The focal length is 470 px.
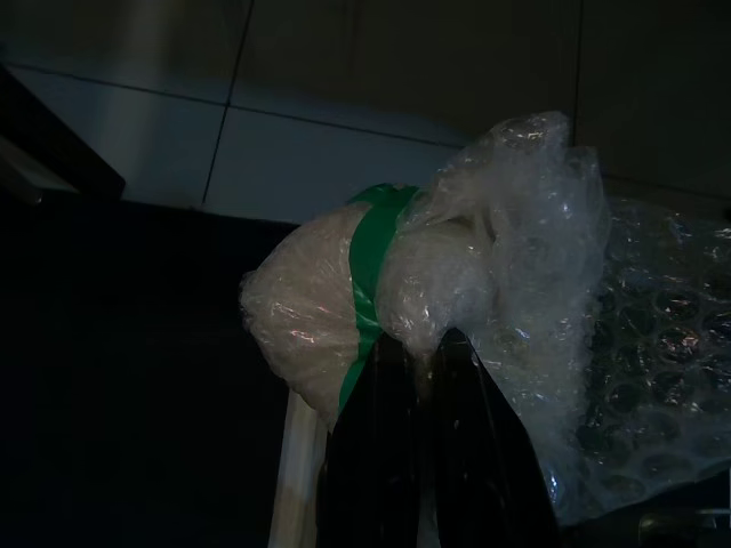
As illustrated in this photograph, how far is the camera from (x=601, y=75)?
0.872 metres

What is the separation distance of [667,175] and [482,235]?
928 mm

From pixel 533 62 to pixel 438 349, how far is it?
921 mm

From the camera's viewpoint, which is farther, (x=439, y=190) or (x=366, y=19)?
(x=366, y=19)

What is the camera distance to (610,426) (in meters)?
0.122

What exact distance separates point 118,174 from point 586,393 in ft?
2.540

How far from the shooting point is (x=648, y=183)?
85.2 cm

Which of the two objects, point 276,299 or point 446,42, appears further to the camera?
point 446,42

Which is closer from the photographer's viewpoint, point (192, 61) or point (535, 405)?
point (535, 405)

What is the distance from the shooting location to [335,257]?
12.7 cm

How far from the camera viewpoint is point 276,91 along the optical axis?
0.815 m

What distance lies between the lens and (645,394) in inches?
4.77

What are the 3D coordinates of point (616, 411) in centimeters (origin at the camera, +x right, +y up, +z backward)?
(6.4, -3.7, -12.2)

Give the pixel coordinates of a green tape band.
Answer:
(372, 274)

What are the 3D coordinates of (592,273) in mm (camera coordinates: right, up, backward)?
(58, 0, -121)

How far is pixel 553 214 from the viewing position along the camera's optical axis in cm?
11.1

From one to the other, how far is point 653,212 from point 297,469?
2.057 feet

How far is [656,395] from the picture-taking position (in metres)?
0.121
